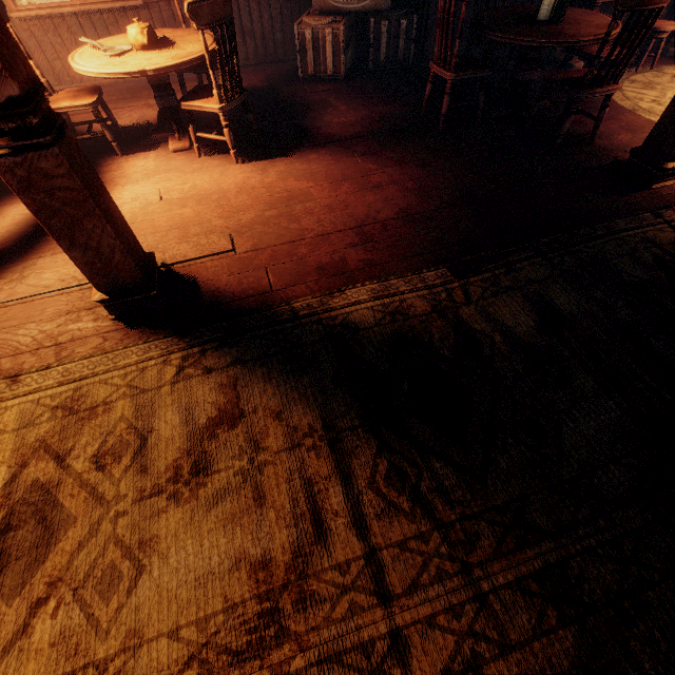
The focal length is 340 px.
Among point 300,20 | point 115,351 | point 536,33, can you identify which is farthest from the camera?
point 300,20

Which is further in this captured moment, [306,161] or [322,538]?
[306,161]

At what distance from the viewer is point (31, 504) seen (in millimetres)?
1568

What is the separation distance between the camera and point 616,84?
3082mm

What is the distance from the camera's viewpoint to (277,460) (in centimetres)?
164

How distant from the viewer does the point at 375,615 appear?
1284mm

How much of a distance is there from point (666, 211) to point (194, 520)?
13.1 feet

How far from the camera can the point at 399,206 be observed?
2.96m

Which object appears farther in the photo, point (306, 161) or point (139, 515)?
point (306, 161)

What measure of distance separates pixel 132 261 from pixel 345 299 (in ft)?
4.37

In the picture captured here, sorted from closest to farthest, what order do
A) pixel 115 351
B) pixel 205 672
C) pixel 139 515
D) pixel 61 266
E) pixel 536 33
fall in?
pixel 205 672 < pixel 139 515 < pixel 115 351 < pixel 61 266 < pixel 536 33

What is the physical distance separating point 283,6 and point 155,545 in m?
6.87

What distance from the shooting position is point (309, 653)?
1228mm

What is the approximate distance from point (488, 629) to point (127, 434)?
1.82 meters

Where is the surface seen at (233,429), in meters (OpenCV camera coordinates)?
(-0.54, 0.48, 1.74)

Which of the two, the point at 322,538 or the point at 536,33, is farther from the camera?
the point at 536,33

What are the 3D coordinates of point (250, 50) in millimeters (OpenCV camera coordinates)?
(-1372, -4531, 5320)

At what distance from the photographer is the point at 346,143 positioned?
3.69 meters

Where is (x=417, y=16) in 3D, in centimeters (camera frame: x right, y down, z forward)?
(109, -440, 462)

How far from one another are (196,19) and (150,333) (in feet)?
8.03

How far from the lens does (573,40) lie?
3.03 meters

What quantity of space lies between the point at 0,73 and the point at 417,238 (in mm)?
2381

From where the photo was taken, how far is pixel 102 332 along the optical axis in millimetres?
2207
